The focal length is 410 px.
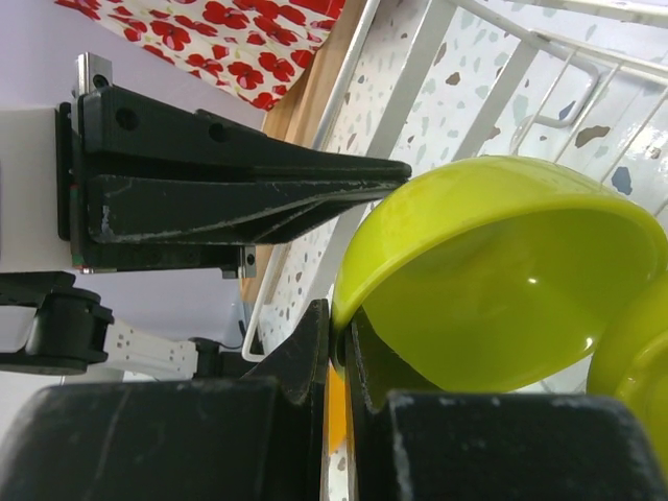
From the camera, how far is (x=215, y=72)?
678mm

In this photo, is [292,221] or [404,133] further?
[404,133]

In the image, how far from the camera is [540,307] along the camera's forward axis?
0.17m

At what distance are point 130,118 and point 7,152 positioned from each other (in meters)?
0.04

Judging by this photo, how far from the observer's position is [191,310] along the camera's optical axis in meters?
1.02

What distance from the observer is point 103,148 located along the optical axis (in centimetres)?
13.4

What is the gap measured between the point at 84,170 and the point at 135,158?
0.055 ft

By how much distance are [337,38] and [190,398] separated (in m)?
0.56

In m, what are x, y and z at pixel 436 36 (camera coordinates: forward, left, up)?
(0.195, -0.045, 0.106)

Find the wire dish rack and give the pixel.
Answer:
[543, 47]

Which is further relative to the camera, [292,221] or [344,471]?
[344,471]

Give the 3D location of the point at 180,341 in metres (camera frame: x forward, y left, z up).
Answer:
(0.651, 0.258, -0.135)

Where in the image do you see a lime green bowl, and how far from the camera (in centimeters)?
[501, 283], 17.2 centimeters

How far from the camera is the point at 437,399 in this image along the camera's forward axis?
3.3 cm

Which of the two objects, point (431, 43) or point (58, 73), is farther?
point (58, 73)

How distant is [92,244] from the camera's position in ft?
0.46

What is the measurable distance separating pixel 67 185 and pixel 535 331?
0.18 meters

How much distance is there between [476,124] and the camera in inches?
9.05

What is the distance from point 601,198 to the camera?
0.10m
